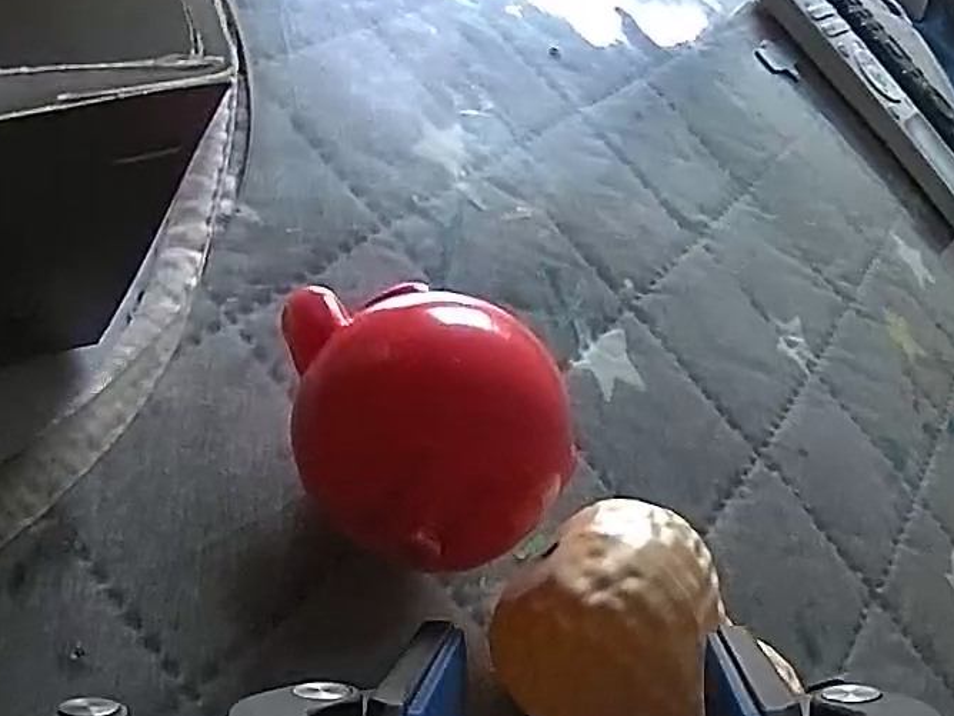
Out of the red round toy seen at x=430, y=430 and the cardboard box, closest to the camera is the cardboard box.
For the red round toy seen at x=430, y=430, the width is 5 cm.
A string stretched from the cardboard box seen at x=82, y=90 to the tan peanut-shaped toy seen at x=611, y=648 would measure 12 cm.
